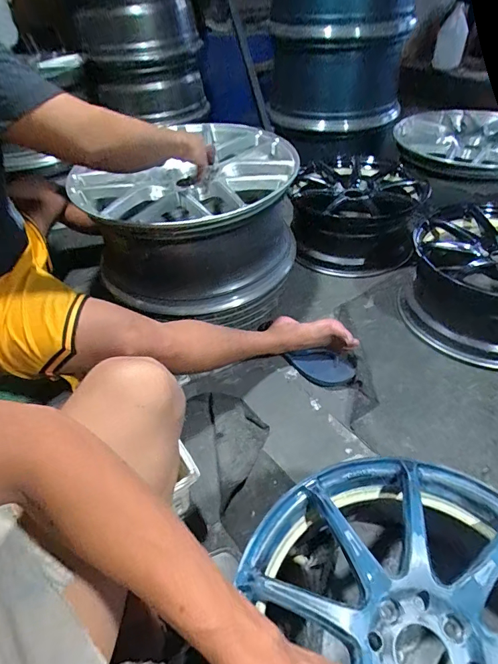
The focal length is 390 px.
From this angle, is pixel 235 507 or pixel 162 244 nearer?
pixel 235 507

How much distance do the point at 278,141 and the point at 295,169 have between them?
0.214m

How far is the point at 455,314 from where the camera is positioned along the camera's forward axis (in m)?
0.976

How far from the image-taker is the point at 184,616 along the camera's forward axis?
0.277 metres

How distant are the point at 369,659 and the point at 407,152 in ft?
4.468

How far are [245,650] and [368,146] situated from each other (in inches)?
68.98

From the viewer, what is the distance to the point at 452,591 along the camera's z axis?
0.464 m

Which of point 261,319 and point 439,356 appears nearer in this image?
point 439,356

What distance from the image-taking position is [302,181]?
4.389 feet

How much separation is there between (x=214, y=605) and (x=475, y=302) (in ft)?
2.964

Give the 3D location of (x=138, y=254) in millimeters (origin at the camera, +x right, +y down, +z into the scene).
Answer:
(-248, -176, 888)

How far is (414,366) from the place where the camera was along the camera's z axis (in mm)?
938

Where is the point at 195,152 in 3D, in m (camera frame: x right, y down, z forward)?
(-0.117, -0.391, 0.856)

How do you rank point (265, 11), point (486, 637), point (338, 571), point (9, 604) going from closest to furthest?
1. point (9, 604)
2. point (486, 637)
3. point (338, 571)
4. point (265, 11)

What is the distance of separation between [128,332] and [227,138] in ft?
2.262

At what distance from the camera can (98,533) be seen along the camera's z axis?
27.1cm

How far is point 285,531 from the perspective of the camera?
0.527 meters

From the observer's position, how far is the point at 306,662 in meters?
0.309

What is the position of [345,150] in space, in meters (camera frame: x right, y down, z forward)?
(0.404, -0.765, 1.658)

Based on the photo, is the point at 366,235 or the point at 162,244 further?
the point at 366,235

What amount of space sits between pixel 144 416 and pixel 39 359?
377mm

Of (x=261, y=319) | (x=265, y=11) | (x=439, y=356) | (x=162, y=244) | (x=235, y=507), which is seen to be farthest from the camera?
(x=265, y=11)

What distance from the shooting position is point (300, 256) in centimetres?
127.1
